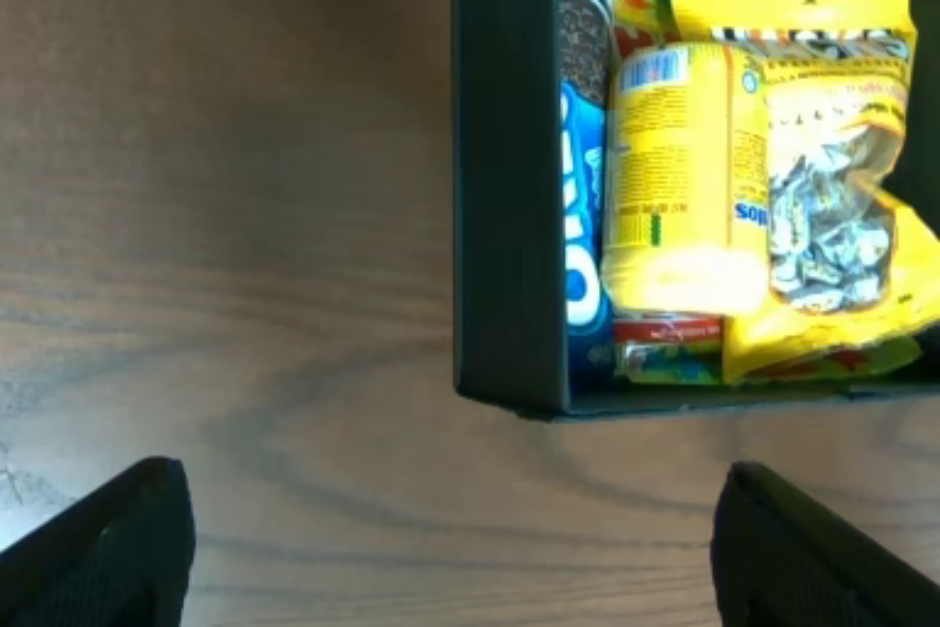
What distance along the pointing axis separates the jaws from the blue packet at 583,18 (cm)? -> Approx. 22.7 cm
Is the yellow packet at 872,280 less than 43 cm from the gripper's fingertips? True or false? -> True
I'm trying to aim at the blue packet at 583,18 — tell me the sideways and up/down shift. Measure in cm. -> Right by 5.0 cm / up by 0.9 cm
